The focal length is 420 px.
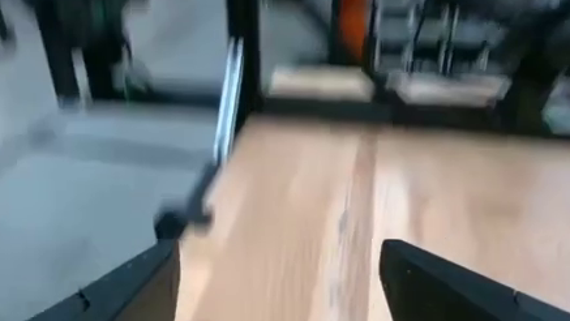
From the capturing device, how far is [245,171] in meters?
0.53

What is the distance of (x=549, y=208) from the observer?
0.46m

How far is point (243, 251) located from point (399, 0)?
2.02 m

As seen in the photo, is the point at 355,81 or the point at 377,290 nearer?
the point at 377,290

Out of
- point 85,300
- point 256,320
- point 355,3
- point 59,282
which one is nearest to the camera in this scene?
point 85,300

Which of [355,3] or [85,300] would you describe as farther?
[355,3]

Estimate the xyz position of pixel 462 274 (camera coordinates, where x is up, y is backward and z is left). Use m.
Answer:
(-0.022, -0.085, -0.034)

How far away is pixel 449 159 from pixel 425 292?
1.595 ft

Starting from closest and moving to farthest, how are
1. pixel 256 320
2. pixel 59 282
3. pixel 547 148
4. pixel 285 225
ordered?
1. pixel 256 320
2. pixel 285 225
3. pixel 547 148
4. pixel 59 282

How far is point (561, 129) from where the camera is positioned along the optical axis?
56.5cm

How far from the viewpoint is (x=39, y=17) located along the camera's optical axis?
475 millimetres

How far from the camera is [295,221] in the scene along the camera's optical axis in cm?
44.8

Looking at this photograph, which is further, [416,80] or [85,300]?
[416,80]

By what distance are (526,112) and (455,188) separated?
15.9 cm

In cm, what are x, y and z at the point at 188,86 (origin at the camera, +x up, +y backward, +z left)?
(12.0, -68.3, 15.9)

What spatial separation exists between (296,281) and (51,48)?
16.15 inches

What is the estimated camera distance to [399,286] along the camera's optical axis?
9.7cm

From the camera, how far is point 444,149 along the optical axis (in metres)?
0.56

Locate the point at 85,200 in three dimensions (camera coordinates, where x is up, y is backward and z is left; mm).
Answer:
(-171, -1726, 862)

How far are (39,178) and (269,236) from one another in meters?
1.84

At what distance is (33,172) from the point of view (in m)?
1.91

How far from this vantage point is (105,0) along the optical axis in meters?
0.50

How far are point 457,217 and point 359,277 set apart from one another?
136 millimetres
